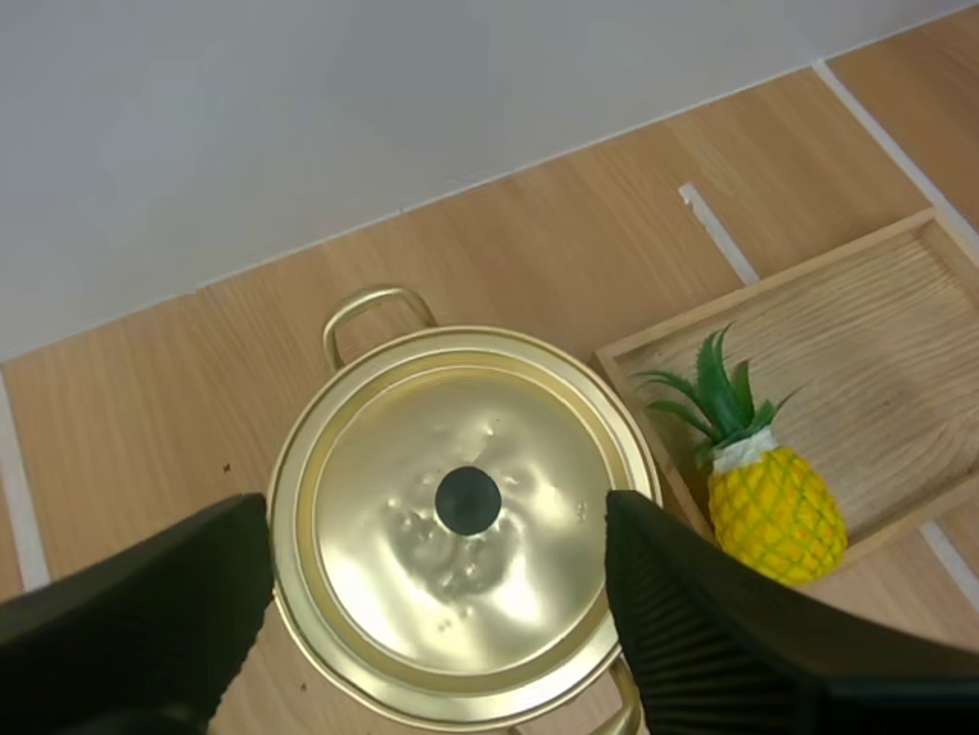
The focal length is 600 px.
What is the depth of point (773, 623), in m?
0.063
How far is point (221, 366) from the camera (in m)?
0.350
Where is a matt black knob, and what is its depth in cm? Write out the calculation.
Location: (470, 499)
Edge pixels: (443, 477), (491, 525)
Span in pixels = √((491 - 443)² + (525 - 477)²) = 68 px
Physical span ≈ 2.8 cm
Distance from the camera = focal length · physical span / span in pixels = 600 · 2.8 / 68 = 24.7 cm
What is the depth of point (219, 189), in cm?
30.4
